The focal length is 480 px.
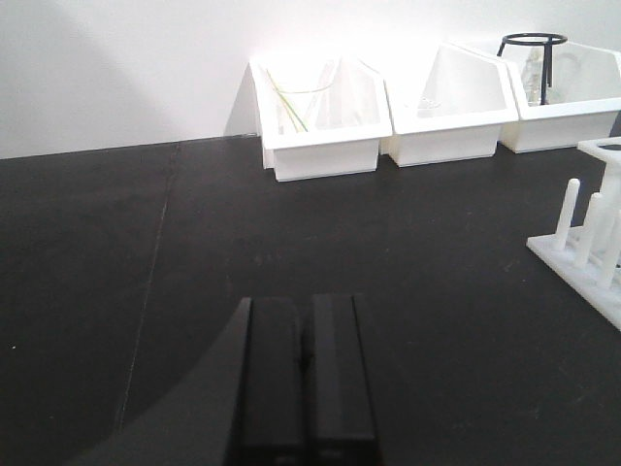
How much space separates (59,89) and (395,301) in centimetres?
60.7

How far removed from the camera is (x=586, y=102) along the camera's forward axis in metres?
0.595

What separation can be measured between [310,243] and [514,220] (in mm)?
207

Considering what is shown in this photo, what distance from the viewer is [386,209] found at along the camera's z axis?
1.721 ft

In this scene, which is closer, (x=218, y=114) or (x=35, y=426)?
(x=35, y=426)

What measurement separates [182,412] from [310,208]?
1.535ft

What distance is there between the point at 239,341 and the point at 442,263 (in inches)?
14.30

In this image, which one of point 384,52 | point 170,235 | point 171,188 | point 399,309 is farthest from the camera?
point 384,52

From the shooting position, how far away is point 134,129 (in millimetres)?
767

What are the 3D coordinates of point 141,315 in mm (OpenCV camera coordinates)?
(-125, 84, 393)

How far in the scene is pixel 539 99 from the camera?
25.91 inches

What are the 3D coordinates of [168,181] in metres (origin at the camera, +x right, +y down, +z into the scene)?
(-0.167, -0.040, 0.634)

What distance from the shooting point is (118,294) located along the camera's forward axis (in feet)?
1.376

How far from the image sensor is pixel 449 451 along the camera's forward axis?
6.7 cm

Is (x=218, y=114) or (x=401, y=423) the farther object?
(x=218, y=114)

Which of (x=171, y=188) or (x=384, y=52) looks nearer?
(x=171, y=188)

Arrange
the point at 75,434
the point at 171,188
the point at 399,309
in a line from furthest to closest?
the point at 171,188
the point at 399,309
the point at 75,434

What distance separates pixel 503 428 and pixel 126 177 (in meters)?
0.544

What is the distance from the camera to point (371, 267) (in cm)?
43.0

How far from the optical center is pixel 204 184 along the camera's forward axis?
24.27 inches

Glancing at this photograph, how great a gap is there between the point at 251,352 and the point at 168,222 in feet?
1.508

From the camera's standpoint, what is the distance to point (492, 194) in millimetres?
536

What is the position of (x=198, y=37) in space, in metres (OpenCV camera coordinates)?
(-0.143, -0.259, 0.715)
